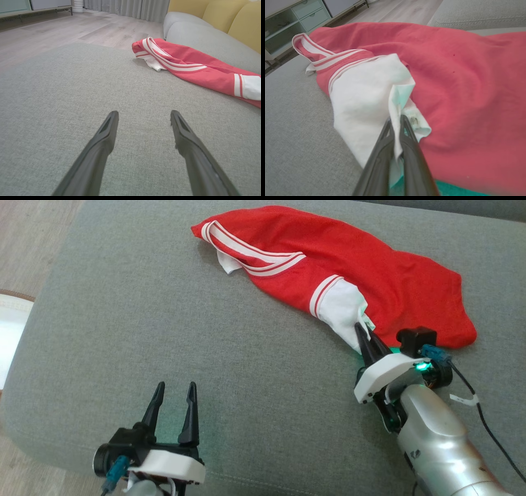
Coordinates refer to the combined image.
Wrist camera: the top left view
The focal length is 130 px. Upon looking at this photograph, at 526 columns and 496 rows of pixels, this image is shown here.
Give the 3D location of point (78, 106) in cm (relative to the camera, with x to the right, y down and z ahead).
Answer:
(-7.5, 1.3, 20.1)

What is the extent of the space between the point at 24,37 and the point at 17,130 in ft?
5.68

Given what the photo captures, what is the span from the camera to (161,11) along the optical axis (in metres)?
3.12

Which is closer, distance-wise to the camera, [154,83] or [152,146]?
[152,146]

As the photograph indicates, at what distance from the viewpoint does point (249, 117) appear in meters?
0.20

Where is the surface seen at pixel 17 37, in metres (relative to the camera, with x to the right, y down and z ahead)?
(-1.153, -0.621, 1.436)

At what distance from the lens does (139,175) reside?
13.6 cm

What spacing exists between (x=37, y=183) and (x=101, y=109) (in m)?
0.11

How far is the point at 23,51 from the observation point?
1191 millimetres

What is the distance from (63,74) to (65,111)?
10.4cm

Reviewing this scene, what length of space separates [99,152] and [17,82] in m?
0.26

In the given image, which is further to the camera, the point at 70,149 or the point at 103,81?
the point at 103,81

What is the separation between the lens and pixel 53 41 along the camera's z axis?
1.44m

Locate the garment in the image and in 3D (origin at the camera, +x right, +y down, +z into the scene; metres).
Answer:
(187,67), at (0.124, -0.066, 0.282)

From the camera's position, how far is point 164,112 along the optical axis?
0.20 meters

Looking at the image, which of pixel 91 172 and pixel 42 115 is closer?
pixel 91 172

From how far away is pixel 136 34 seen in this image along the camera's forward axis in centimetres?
208.0

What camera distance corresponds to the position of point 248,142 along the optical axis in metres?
0.17
